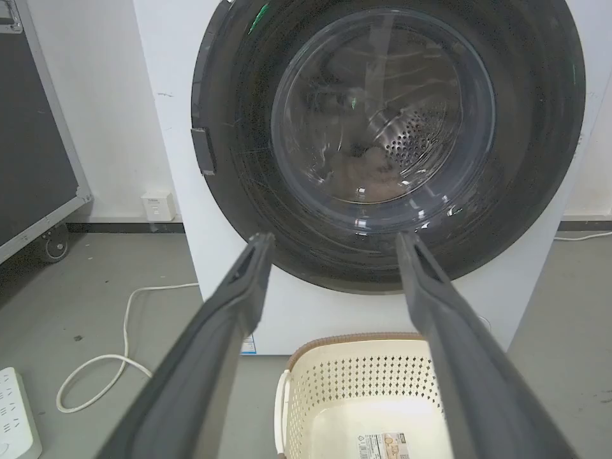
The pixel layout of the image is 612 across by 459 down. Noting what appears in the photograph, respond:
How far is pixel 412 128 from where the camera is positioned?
444 millimetres

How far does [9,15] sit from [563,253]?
5.758 ft

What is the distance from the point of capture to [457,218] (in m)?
0.437

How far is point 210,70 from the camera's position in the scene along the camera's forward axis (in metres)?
0.378

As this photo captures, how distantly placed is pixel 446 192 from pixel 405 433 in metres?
0.423

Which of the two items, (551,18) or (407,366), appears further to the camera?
(407,366)

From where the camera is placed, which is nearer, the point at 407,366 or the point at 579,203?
the point at 407,366

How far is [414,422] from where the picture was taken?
0.544 m

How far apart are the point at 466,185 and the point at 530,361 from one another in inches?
18.77

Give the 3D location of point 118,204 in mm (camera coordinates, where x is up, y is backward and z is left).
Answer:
(89, -1186, 671)

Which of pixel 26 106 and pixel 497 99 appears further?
pixel 26 106

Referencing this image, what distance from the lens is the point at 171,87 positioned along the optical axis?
417 mm

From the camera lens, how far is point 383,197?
509 mm

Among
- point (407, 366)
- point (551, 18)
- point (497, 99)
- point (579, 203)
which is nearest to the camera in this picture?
point (551, 18)

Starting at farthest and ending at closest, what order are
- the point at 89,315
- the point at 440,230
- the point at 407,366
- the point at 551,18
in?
the point at 89,315
the point at 407,366
the point at 440,230
the point at 551,18

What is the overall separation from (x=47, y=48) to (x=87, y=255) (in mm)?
650

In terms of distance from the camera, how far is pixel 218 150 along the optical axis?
426 millimetres

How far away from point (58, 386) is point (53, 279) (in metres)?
0.459

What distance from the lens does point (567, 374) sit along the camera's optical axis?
0.590m

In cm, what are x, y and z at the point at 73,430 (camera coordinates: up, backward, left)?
(-36.8, -59.7, 42.4)

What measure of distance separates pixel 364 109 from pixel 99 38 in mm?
897

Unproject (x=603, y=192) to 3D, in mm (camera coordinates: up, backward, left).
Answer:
(129, -966, -1052)

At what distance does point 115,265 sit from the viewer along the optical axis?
3.472 ft
